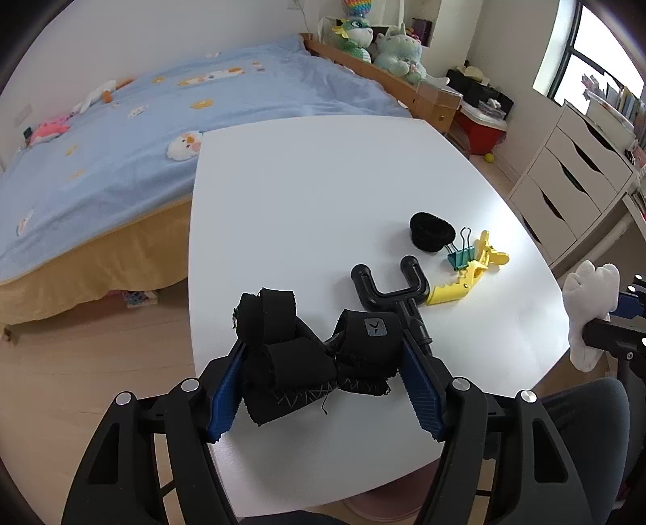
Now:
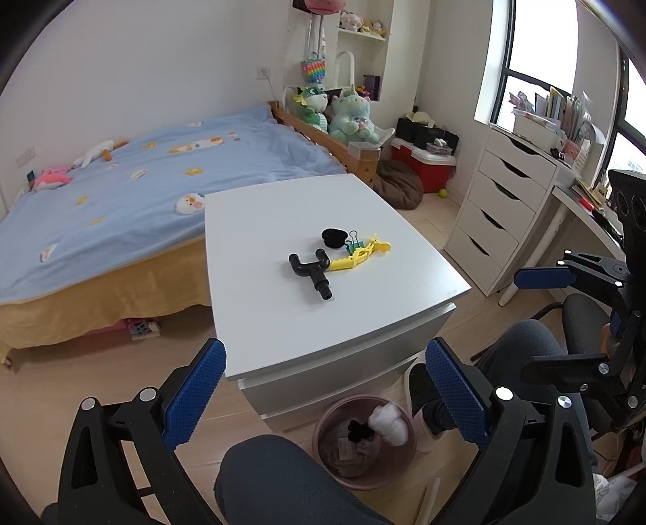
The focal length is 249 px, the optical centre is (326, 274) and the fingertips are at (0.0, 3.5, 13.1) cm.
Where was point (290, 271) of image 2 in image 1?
[355, 297]
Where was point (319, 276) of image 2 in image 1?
[418, 331]
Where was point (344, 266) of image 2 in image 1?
[451, 297]
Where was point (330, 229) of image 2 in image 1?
[425, 216]
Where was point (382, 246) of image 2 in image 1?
[497, 258]
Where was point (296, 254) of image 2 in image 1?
[367, 265]
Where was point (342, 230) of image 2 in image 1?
[446, 222]
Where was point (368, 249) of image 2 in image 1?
[484, 264]
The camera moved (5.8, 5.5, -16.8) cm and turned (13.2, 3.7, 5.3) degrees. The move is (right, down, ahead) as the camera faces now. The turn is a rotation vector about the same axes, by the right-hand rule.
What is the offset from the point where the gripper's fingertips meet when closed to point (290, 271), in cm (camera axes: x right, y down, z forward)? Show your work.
Match in image 1: (355, 297)
Lens distortion: small
With the camera's turn undone = (355, 297) rotated by (-13.2, -3.7, -5.3) degrees = (345, 355)
Shift in y = 355 - 271 = 84 px
Pixels from centre = 355 - 274 = 81 px
Depth = (focal length * move down - pixels from centre * move ahead) / shift = (249 * 5.5 - 81 * (-16.8)) / 84 = (1369.5 - (-1360.8)) / 84 = 2730.3 / 84 = 32.5 cm
Right of the camera = (x - centre x) * depth / focal length = (290 - 326) * 32.5 / 249 = -4.7 cm
Down from the camera = (y - centre y) * depth / focal length = (271 - 274) * 32.5 / 249 = -0.4 cm
From the fingertips = (right, down, depth) - fingertips = (-4.7, -0.4, 32.5) - (0.0, 3.5, 13.1) = (-4.7, -3.9, 19.4) cm
Between the fingers? no
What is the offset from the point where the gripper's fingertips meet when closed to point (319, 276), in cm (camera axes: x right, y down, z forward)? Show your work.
Match in image 1: (418, 331)
Lens distortion: small
With the camera's turn undone = (418, 331) rotated by (-13.2, -3.7, -5.3) degrees = (414, 385)
Shift in y = 385 - 276 = 109 px
Pixels from centre = 385 - 274 = 111 px
Depth = (focal length * move down - pixels from centre * move ahead) / shift = (249 * 5.5 - 111 * (-16.8)) / 109 = (1369.5 - (-1864.8)) / 109 = 3234.3 / 109 = 29.7 cm
Right of the camera = (x - centre x) * depth / focal length = (319 - 326) * 29.7 / 249 = -0.8 cm
Down from the camera = (y - centre y) * depth / focal length = (276 - 274) * 29.7 / 249 = 0.2 cm
From the fingertips = (right, down, depth) - fingertips = (-0.8, 0.2, 29.7) - (0.0, 3.5, 13.1) = (-0.8, -3.3, 16.6) cm
Between the fingers? no
